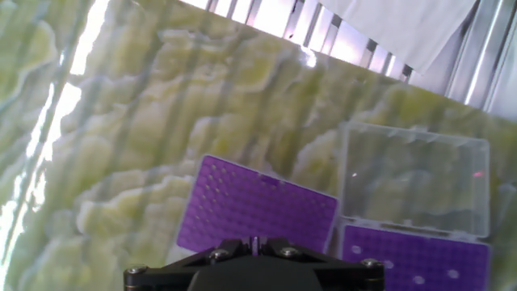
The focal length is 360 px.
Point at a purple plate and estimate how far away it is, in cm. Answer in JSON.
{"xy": [416, 258], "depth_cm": 30.2}
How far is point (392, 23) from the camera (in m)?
0.35
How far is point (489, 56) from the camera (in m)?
0.35
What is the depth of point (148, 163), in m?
0.35
